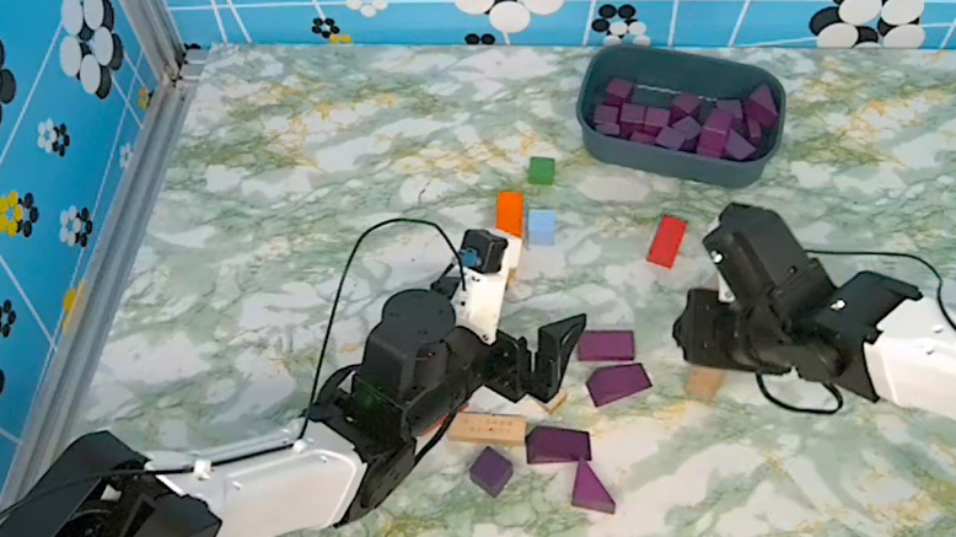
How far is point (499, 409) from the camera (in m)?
0.918
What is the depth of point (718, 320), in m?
0.789
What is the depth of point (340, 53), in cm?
124.2
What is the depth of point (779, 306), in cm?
67.5
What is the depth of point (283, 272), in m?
1.025
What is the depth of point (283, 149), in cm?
113.7
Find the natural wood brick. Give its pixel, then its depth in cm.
(485, 429), 89.2 cm
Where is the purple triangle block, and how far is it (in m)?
(590, 492), 0.845 m
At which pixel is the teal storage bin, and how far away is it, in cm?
(678, 116), 112.9 cm
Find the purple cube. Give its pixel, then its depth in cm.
(492, 472), 86.3 cm
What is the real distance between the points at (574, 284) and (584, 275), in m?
0.016
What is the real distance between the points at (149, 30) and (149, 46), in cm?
2.4
